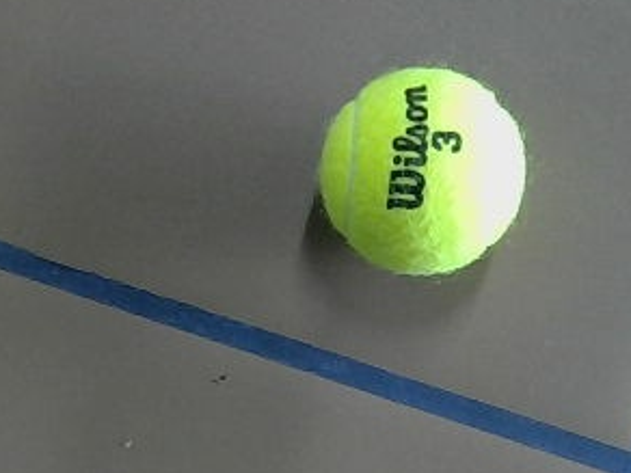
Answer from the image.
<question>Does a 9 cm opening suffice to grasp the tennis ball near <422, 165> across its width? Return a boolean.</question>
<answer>True</answer>
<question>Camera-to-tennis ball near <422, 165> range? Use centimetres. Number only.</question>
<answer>30.7</answer>
